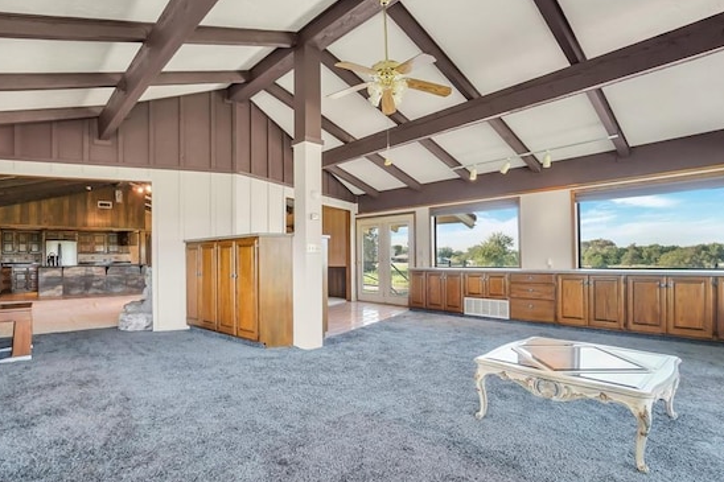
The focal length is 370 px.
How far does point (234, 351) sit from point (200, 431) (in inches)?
78.9

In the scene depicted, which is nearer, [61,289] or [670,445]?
[670,445]

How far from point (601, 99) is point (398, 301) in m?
5.45

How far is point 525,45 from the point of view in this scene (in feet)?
14.7

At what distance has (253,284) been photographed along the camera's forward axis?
4416mm

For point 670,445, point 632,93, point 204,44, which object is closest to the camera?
point 670,445

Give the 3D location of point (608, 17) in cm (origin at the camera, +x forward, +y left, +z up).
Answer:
(399, -246, 224)

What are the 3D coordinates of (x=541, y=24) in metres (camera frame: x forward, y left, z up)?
(4.20, -1.90, 2.31)

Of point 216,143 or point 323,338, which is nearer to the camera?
point 323,338

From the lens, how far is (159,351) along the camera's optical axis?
4138 millimetres

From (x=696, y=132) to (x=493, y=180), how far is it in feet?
9.38

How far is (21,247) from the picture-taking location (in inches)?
435

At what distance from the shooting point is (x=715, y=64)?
438cm

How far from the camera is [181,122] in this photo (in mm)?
5813

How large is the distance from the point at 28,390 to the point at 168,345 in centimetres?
165

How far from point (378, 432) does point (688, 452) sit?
1.71m

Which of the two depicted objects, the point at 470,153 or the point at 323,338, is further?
the point at 470,153

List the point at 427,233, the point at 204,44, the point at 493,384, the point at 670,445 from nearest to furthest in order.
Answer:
the point at 670,445 < the point at 493,384 < the point at 204,44 < the point at 427,233

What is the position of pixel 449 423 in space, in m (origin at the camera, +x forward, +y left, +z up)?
(2.40, -0.56, -1.18)

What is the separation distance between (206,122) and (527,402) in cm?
586

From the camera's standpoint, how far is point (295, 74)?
4.68 metres

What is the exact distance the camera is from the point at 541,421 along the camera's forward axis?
8.09ft

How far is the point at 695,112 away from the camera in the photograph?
5088 millimetres
